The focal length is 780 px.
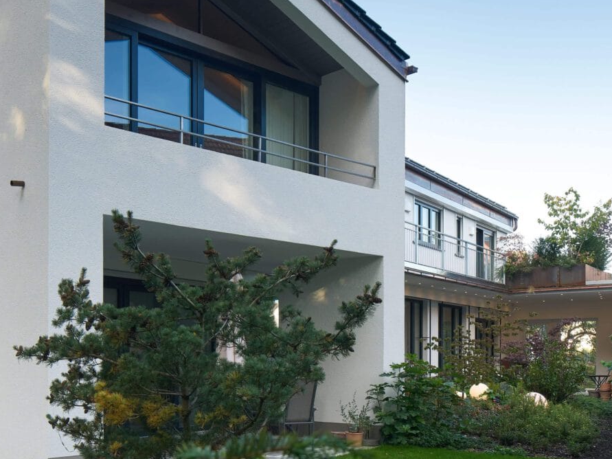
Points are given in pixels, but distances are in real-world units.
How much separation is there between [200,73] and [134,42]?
138 centimetres

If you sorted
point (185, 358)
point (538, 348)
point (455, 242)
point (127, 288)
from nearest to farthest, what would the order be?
point (185, 358)
point (127, 288)
point (538, 348)
point (455, 242)

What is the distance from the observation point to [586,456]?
1209 centimetres

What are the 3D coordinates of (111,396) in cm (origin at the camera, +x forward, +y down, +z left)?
(472, 101, 118)

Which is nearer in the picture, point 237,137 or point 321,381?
point 321,381

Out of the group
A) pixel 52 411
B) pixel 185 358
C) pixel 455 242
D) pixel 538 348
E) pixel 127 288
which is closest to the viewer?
pixel 185 358

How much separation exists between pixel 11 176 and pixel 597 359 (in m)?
25.4

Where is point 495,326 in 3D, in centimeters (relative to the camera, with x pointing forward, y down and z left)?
(2061, 247, -486)

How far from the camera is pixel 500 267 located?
26726mm

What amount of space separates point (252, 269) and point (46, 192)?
16.9 ft

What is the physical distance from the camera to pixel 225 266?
5.40 metres

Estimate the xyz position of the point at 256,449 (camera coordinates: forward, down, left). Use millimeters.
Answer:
(1154, 320, 73)

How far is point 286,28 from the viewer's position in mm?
12745

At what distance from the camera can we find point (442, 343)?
74.1ft

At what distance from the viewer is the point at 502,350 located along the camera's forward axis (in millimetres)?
20117

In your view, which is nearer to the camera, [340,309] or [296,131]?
[340,309]

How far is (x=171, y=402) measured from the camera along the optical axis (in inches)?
213

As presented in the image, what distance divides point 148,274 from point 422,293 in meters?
17.4

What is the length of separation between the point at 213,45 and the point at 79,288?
24.3 feet

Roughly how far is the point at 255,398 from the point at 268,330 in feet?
1.75

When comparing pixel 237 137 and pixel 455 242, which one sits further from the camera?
pixel 455 242

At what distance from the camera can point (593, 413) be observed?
17042 millimetres

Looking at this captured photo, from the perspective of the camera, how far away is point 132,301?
481 inches
